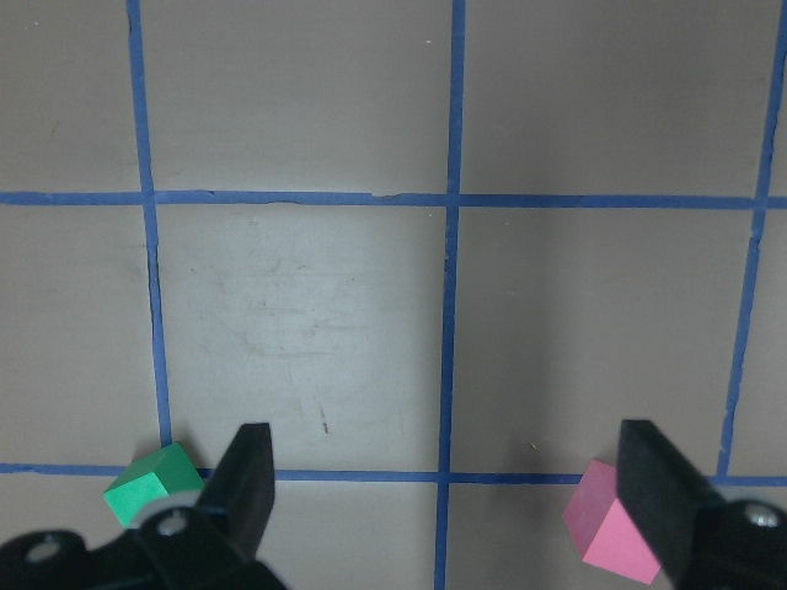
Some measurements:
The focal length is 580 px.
Q1. If I tell you to grab whichever is farther right in the image, which do you take, the green cube @ x=162, y=473 or the pink cube @ x=608, y=540?
A1. the pink cube

Q2. If the pink cube @ x=608, y=540 is struck on the side facing away from the green cube @ x=162, y=473, which way does it get knocked from the camera's view, left or right?
A2. left

